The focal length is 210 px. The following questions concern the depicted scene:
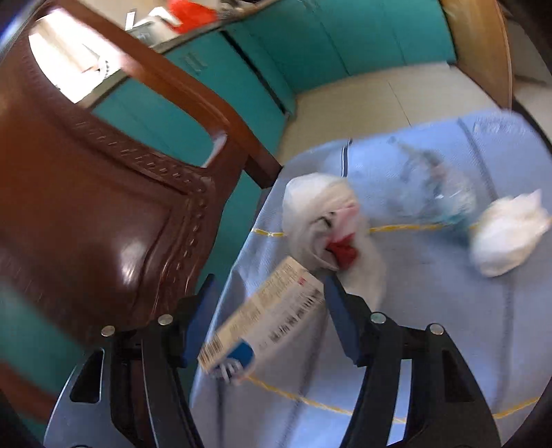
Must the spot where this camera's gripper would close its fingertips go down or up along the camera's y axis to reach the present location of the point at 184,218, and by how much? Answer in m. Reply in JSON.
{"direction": "up", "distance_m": 0.041}

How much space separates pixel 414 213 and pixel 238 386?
23.6 centimetres

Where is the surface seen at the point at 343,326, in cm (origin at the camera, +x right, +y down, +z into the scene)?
(3.0, 4.4, 8.0)

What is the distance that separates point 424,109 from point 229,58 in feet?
3.146

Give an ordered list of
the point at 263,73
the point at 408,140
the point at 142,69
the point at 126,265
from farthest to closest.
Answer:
the point at 263,73
the point at 408,140
the point at 142,69
the point at 126,265

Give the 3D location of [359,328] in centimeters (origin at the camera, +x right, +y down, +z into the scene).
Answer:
(3.2, 3.9, 6.8)

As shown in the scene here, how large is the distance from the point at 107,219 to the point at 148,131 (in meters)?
0.474

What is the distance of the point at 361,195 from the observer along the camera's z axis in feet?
0.684

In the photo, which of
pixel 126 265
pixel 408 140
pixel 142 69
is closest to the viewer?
pixel 126 265

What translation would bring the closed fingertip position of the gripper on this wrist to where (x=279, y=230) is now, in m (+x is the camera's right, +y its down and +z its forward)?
(0.007, -0.029, 0.112)

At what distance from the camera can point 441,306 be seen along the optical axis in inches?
4.44

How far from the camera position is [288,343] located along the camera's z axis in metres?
0.169

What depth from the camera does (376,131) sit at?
0.824 m

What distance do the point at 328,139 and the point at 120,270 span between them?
1.030 metres

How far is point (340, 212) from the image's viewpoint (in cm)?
15.9

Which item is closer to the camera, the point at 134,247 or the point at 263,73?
the point at 134,247

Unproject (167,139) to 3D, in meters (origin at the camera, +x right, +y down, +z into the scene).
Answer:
(-0.296, -0.237, 0.512)

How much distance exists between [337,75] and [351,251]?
4.718 feet

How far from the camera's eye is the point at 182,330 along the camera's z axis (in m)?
0.068

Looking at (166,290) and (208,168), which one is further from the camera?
(208,168)

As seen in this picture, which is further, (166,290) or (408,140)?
(408,140)

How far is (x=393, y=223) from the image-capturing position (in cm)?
17.2

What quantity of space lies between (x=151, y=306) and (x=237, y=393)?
0.125 meters

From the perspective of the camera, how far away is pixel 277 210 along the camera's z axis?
0.851 ft

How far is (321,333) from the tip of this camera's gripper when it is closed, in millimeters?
76

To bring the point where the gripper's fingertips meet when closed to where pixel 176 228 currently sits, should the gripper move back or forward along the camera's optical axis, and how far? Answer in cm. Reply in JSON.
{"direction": "forward", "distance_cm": 2.8}

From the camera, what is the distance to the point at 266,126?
3.206 ft
